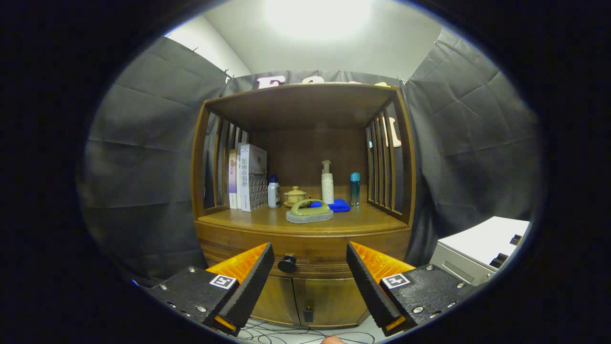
### Roughly how far is the wooden cabinet near <305, 291> from the white pump bottle near <327, 182> in the actual scene?
A: 9.8 inches
B: 28.1 inches
C: 5.8 inches
D: 16.6 inches
D

### Which sits further from the lens, the olive handle near <309, 209> or the drawer near <305, 251>?
A: the drawer
B: the olive handle
B

### how far away is the folded blue cloth near <338, 205> from the camera in this shot
A: 19.4 inches
B: 28.7 inches
C: 13.1 inches
A

### how much deeper in the frame is the small white bottle near <273, 192> than the wooden cabinet near <305, 291>
A: 3.3 inches
B: 5.6 inches
C: 9.5 inches
D: 1.9 inches
C

### What's the camera's distance to the lidded yellow cup near <295, 196>?
A: 42.8 inches
B: 20.9 inches
B

### What distance is the white pump bottle near <327, 182> from the camera at?
A: 22.4 inches
B: 41.3 inches
A

### Would you say point <300, 102> lies more than 6.5 inches from where the camera is?
A: No
B: Yes
B

